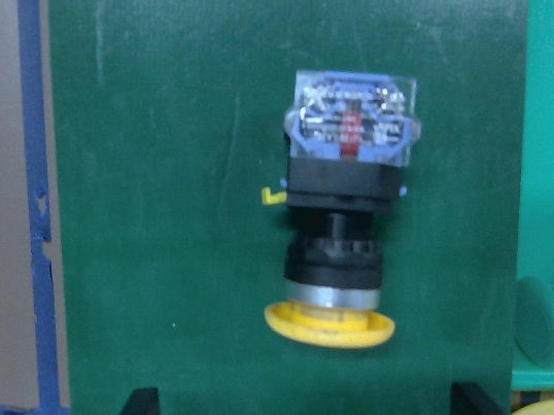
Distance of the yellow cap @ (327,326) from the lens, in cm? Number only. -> 13.5
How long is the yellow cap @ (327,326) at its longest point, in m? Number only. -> 0.039
